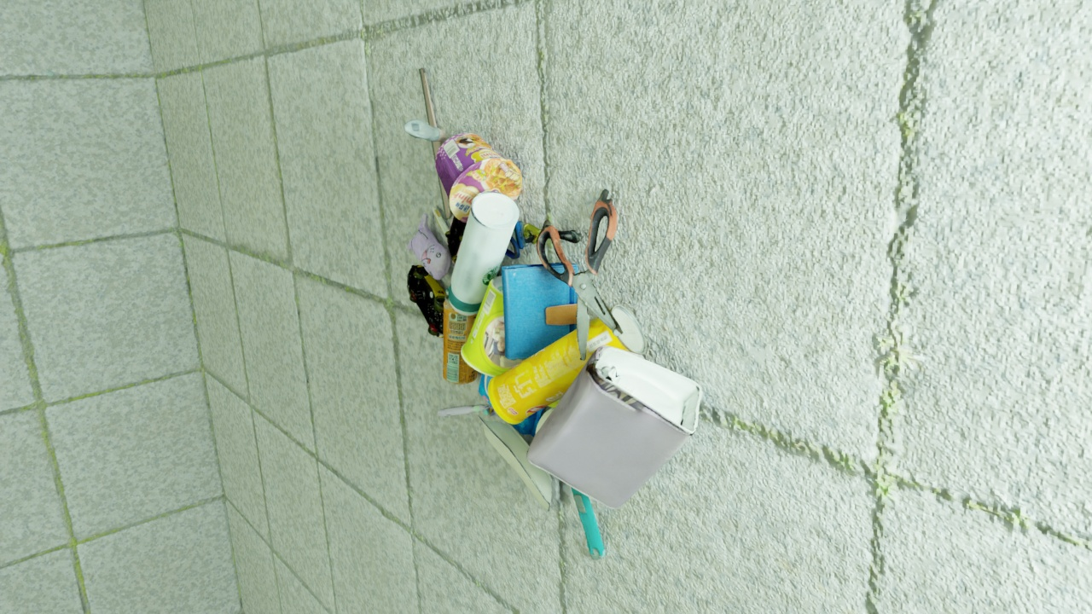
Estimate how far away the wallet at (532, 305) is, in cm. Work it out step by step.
Edges: (523, 264), (523, 359)
Physical size parallel to the image plane ≈ 13.0 cm
Size in the image = 359 - 264 = 95 px
Focal length ≈ 780 px
Distance = focal length * physical size / size in the image = 780 * 13.0 / 95 = 106.7 cm
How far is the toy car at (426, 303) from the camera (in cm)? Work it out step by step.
Edges: (408, 270), (443, 331)
Physical size parallel to the image plane ≈ 12.1 cm
Size in the image = sqrt((443 - 408)^2 + (331 - 270)^2) = 70 px
Distance = focal length * physical size / size in the image = 780 * 12.1 / 70 = 134.8 cm
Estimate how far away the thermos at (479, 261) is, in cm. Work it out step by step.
Edges: (500, 193), (465, 315)
Physical size parallel to the image plane ≈ 18.6 cm
Size in the image = sqrt((500 - 465)^2 + (315 - 193)^2) = 127 px
Distance = focal length * physical size / size in the image = 780 * 18.6 / 127 = 114.2 cm
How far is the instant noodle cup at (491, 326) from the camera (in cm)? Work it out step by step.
Edges: (491, 280), (511, 368)
Physical size parallel to the image plane ≈ 13.1 cm
Size in the image = sqrt((511 - 491)^2 + (368 - 280)^2) = 90 px
Distance = focal length * physical size / size in the image = 780 * 13.1 / 90 = 113.5 cm
